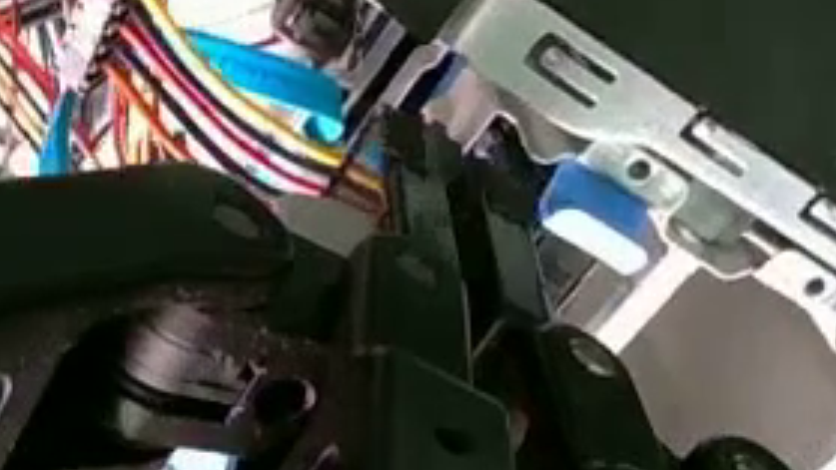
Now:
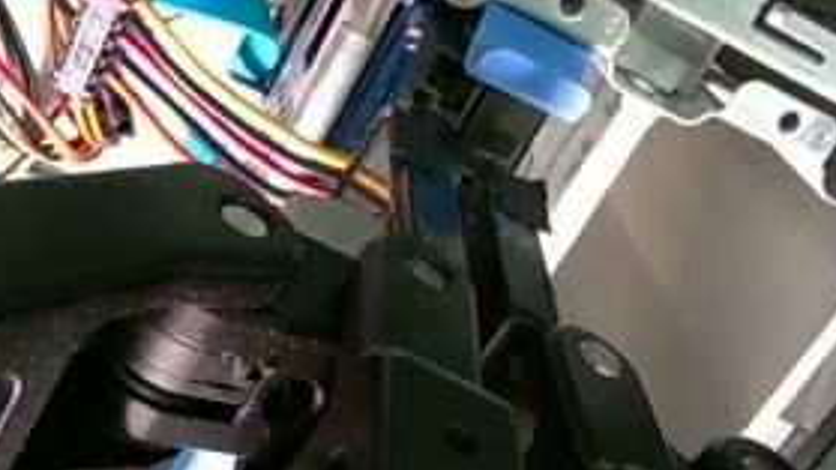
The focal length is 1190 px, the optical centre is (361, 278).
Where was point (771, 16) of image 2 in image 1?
[816, 209]
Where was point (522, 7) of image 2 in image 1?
[595, 168]
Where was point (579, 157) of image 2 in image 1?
[624, 294]
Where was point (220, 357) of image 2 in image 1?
moved
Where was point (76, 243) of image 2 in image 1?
on the gripper
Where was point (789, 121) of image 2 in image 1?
[815, 286]
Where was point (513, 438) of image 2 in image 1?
on the gripper
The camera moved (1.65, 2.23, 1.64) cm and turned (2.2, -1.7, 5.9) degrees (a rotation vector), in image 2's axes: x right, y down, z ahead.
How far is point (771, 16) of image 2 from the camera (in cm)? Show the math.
Match in image 1: (816, 209)
Lens distortion: small
With the camera's turn undone = (816, 209) rotated by (-2.2, 1.7, -5.9) degrees = (849, 205)
Parallax in y = 205 - 16 = 189 px
Pixels from centre = 205 - 278 = -73 px
Depth = (focal length * move down - pixels from centre * move ahead) / parallax = (1190 * 2.23 - (-73) * 1.64) / 189 = (2653.7 - (-119.72)) / 189 = 2773.42 / 189 = 14.7 cm
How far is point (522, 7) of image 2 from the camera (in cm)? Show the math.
Match in image 1: (595, 168)
Lens distortion: small
With the camera's turn undone = (595, 168) rotated by (-2.2, 1.7, -5.9) degrees = (621, 188)
Parallax in y = 188 - 7 = 181 px
Pixels from centre = 188 - 278 = -90 px
Depth = (focal length * move down - pixels from centre * move ahead) / parallax = (1190 * 2.23 - (-90) * 1.64) / 181 = (2653.7 - (-147.6)) / 181 = 2801.3 / 181 = 15.5 cm
